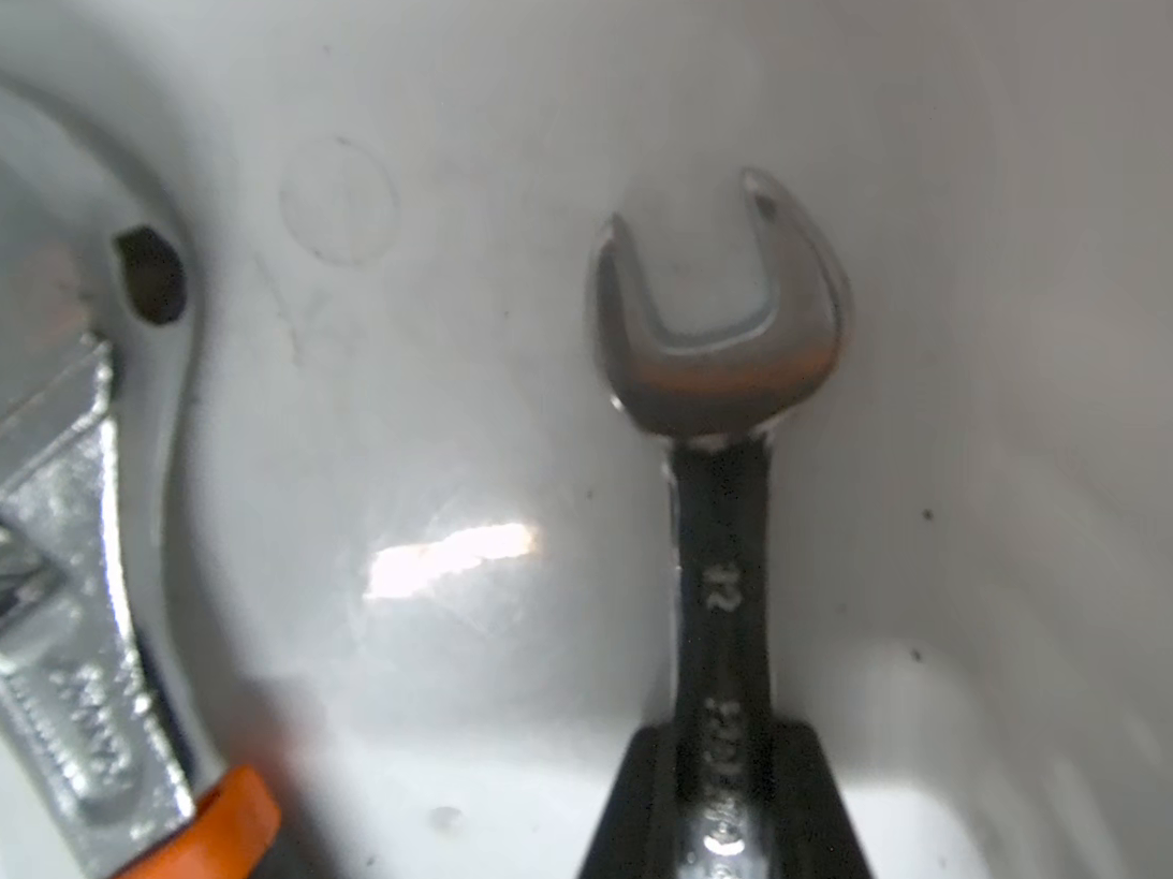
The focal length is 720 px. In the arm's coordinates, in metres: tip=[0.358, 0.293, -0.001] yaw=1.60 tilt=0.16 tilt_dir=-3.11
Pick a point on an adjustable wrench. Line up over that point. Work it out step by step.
Adjustable wrench: at (12, 532)
Spot straight below the gripper: (690, 775)
Offset right in the picture ≈ -0.066 m
Offset up in the picture ≈ 0.041 m
Picture right, in the arm's axes = (cos(yaw), sin(yaw)) = (cos(1.60), sin(1.60)) = (-0.029, 1.000)
Picture up, in the arm's axes = (-sin(yaw), cos(yaw)) = (-1.000, -0.029)
Move = offset right * picture right + offset up * picture up = -0.066 * (-0.029, 1.000) + 0.041 * (-1.000, -0.029) = (-0.039, -0.067) m
New position = tip + move = (0.358, 0.293) + (-0.039, -0.067) = (0.319, 0.226) m
Distance to move = sqrt((-0.039)^2 + (-0.067)^2) = 0.078 m
Lined up already (within 0.02 m)? 0.078 >= 0.02, so no
